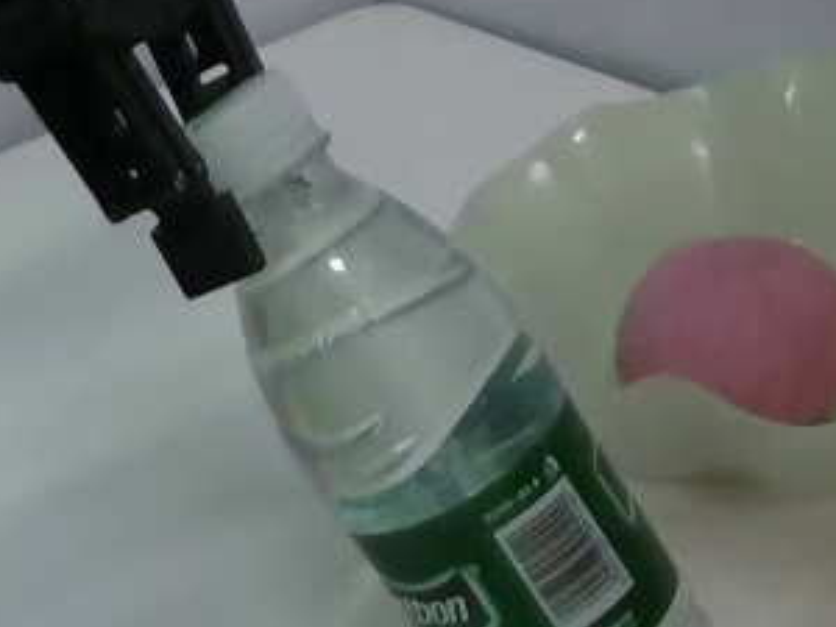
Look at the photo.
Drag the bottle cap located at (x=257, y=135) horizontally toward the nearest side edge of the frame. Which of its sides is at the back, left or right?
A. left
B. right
B
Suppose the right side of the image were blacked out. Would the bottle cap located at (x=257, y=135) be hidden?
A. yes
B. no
B
